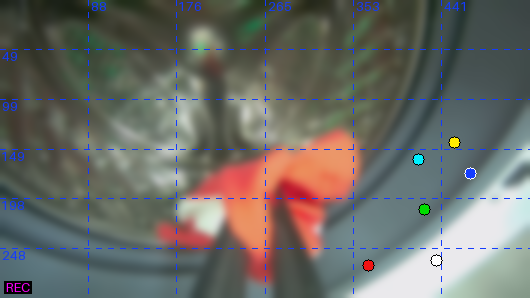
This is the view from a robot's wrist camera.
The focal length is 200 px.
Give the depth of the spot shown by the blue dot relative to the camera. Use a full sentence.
From the viewpoint of this photo, the spot shown by the blue dot is 0.104 m away.

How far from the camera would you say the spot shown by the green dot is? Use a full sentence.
Measured from the camera, the spot shown by the green dot is 0.125 m away.

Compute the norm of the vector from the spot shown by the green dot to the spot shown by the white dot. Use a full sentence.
The straight-line distance between the spot shown by the green dot and the spot shown by the white dot is 0.047 m.

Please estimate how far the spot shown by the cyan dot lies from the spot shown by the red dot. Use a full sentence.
From the spot shown by the cyan dot to the spot shown by the red dot it is 0.084 m.

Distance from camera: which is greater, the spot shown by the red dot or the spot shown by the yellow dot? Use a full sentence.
Depth comparison of the spot shown by the red dot and the spot shown by the yellow dot: the farther is the spot shown by the red dot.

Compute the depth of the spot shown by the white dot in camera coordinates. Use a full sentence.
The z-distance from the camera to the spot shown by the white dot is 0.137 m.

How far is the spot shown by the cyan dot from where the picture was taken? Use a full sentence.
Measured from the camera, the spot shown by the cyan dot is 0.134 m away.

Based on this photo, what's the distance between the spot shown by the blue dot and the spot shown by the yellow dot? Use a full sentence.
The vector from the spot shown by the blue dot to the spot shown by the yellow dot has a length of 0.019 m.

